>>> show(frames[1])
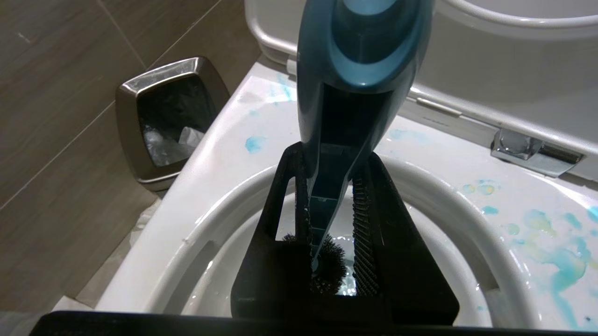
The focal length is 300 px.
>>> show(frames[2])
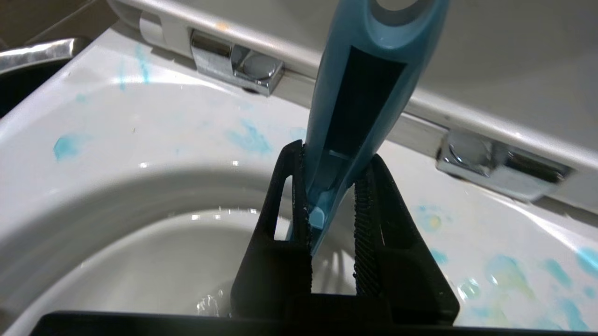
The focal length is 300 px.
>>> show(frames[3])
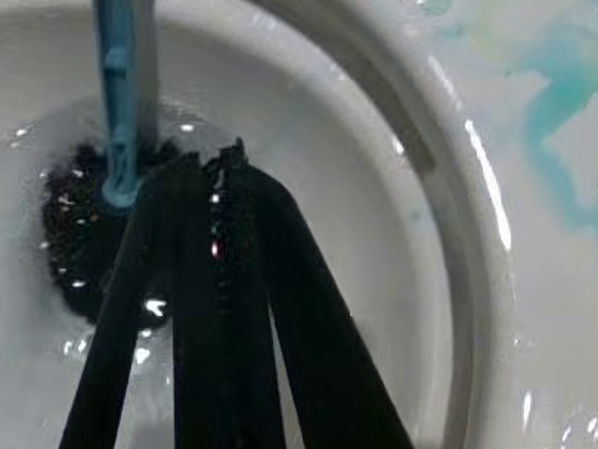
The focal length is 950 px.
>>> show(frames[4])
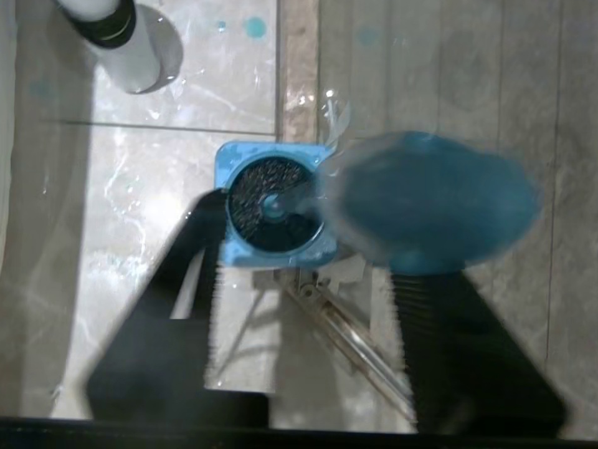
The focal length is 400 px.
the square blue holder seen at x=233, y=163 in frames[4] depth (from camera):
31.7 centimeters
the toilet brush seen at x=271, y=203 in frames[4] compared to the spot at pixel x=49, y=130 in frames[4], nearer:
the toilet brush seen at x=271, y=203 in frames[4]
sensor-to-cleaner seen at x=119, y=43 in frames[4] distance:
33.0 centimeters
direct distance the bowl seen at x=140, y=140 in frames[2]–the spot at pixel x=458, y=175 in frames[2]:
19.6 centimeters
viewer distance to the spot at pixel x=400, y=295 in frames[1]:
6.8 centimeters
